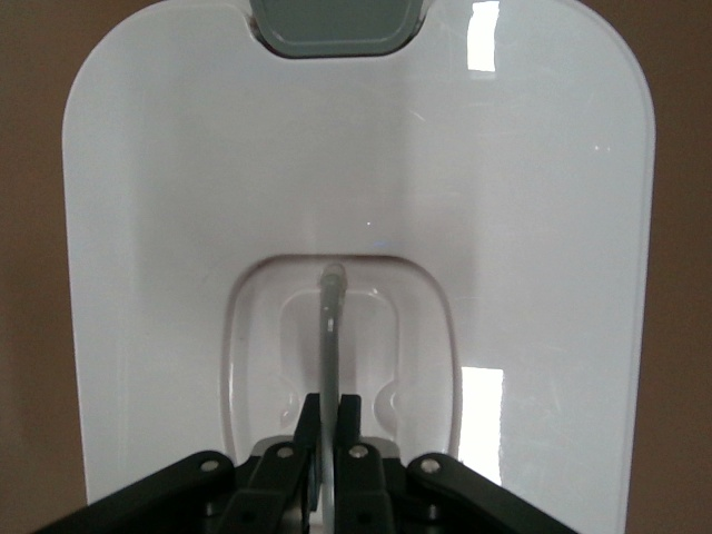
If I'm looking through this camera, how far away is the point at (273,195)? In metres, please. approximately 0.166 m
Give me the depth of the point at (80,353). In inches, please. approximately 7.1 in
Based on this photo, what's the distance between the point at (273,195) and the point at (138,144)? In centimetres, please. approximately 5.8 cm
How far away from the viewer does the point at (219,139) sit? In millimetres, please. approximately 165 mm
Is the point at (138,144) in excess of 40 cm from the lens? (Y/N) N
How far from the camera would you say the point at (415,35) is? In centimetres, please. approximately 15.4 cm
